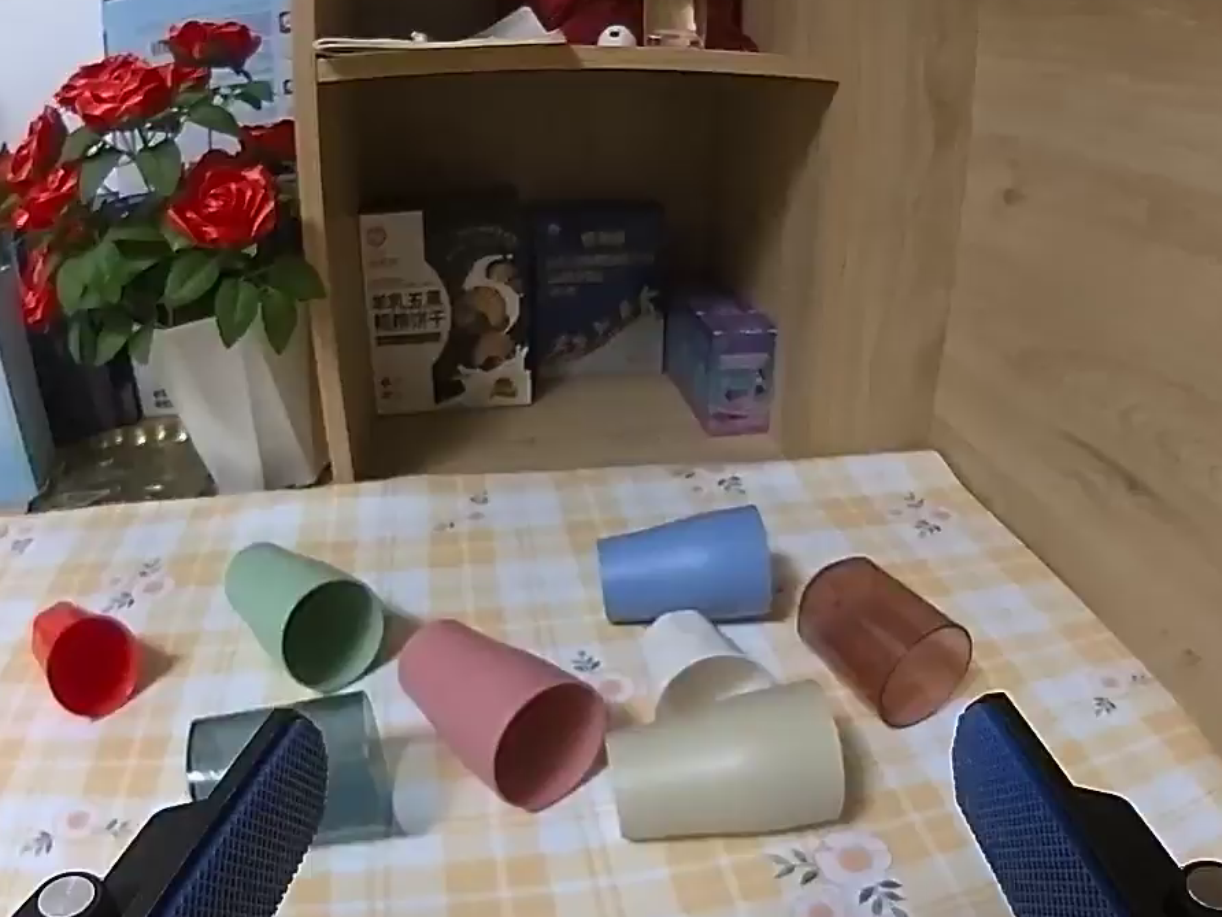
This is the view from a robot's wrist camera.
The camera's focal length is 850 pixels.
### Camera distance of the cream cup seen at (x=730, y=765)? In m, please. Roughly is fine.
Close to 0.37 metres.

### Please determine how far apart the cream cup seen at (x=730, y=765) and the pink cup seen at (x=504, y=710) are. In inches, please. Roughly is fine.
4 inches

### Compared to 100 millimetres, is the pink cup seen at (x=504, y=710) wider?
No.

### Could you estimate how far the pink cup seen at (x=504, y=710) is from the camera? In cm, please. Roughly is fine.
38 centimetres, roughly.

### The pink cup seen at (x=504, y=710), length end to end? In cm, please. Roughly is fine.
Roughly 13 centimetres at its longest.

